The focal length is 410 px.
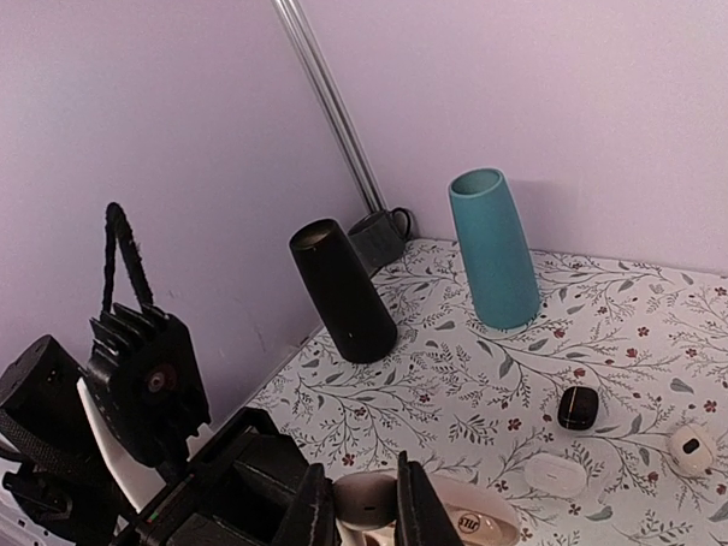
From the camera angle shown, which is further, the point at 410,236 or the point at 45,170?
the point at 410,236

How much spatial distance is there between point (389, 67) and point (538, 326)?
1.547 ft

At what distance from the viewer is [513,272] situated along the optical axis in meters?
0.501

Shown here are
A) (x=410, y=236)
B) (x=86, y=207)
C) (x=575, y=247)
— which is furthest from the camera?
(x=410, y=236)

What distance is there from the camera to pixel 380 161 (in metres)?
0.784

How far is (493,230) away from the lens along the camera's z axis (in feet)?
1.536

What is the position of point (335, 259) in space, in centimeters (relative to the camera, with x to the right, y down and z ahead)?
(-3.7, -1.8, 52.7)

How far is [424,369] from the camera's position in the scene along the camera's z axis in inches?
22.07

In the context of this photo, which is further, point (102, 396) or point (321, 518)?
point (102, 396)

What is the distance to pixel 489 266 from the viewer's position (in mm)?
499

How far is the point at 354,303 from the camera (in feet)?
1.839

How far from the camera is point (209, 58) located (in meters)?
0.581

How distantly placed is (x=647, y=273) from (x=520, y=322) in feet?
0.721

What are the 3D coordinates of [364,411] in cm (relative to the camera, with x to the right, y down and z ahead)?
(0.0, 18.9, 53.8)

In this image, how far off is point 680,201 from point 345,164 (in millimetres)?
613

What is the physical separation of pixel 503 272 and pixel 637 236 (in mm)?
238

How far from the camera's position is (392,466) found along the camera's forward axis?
1.472ft

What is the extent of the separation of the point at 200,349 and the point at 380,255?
1.271 feet

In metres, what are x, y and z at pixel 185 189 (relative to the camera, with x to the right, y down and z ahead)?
(-0.280, -0.131, 0.596)

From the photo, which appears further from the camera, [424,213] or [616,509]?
[424,213]

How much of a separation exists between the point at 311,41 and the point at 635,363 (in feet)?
2.425

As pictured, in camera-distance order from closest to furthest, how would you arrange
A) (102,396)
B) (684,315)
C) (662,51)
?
(102,396) < (662,51) < (684,315)

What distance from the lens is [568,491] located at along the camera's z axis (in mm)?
335
